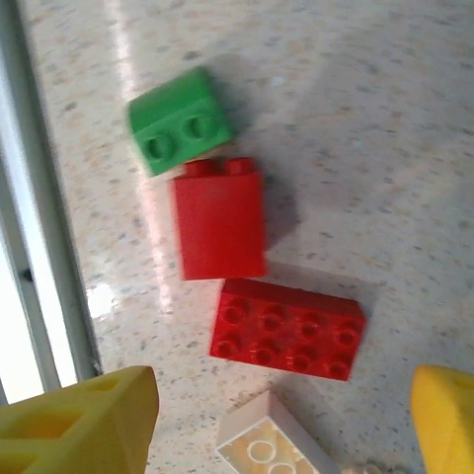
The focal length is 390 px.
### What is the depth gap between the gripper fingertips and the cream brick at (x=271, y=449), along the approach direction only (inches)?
1.9in

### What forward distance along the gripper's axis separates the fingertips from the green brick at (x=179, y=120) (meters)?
0.069m

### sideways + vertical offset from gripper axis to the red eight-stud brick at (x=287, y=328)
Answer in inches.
Right by 0.1in, then down by 1.3in

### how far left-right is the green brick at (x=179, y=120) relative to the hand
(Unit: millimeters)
Left by 35mm

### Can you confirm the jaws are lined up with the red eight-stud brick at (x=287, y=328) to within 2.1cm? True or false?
False

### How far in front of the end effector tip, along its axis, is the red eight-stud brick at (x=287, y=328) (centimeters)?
6.2cm

